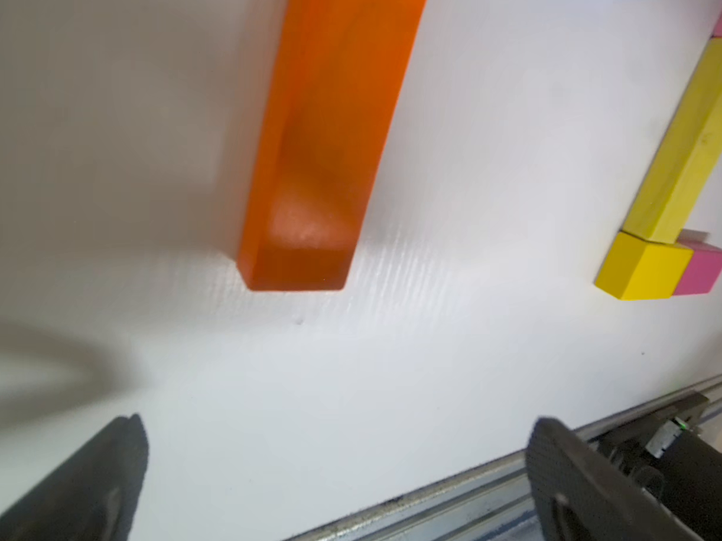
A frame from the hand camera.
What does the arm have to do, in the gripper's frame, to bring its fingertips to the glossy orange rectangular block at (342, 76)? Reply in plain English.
The end effector reaches the glossy orange rectangular block at (342, 76) with its fingertips after moving 0.1 centimetres to the right, 7.4 centimetres up and 3.1 centimetres forward.
